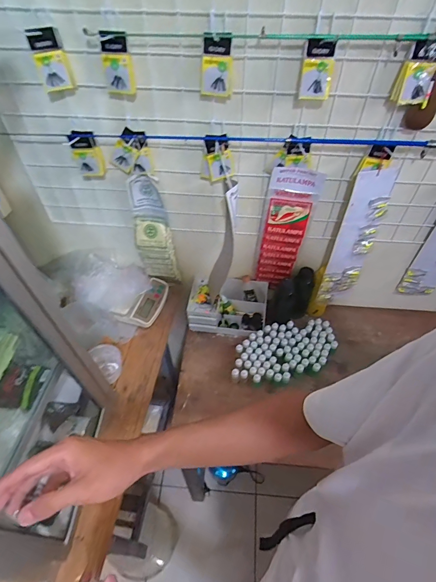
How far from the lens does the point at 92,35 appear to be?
587 mm

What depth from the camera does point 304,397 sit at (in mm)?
485

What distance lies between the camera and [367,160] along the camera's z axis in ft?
2.289

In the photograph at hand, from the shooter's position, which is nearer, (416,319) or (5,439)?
(5,439)

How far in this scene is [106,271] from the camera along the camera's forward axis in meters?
0.978

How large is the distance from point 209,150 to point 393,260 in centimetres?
56.0

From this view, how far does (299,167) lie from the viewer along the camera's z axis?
2.387 feet

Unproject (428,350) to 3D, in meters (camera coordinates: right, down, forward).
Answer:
(0.189, 0.054, 0.309)

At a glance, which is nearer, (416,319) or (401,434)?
(401,434)

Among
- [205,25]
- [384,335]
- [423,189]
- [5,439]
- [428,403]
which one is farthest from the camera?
[384,335]

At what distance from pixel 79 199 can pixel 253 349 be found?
60.5cm

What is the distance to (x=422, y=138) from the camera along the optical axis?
653 mm

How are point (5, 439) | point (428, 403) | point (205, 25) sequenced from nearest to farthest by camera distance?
point (428, 403) < point (205, 25) < point (5, 439)

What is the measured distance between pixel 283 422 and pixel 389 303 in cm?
75.4

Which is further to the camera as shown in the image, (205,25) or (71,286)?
(71,286)

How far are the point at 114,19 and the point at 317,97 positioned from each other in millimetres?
368

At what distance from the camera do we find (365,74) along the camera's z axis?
0.590 m

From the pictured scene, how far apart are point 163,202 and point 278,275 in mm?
382

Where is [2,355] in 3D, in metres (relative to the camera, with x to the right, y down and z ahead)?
(-0.383, 0.114, 0.613)

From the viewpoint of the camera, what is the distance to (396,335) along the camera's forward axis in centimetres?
102.7

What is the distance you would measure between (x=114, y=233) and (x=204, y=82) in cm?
46.3

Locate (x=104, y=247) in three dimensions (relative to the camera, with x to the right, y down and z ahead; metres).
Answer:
(-0.323, -0.122, 0.976)

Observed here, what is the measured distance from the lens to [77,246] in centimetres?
99.0
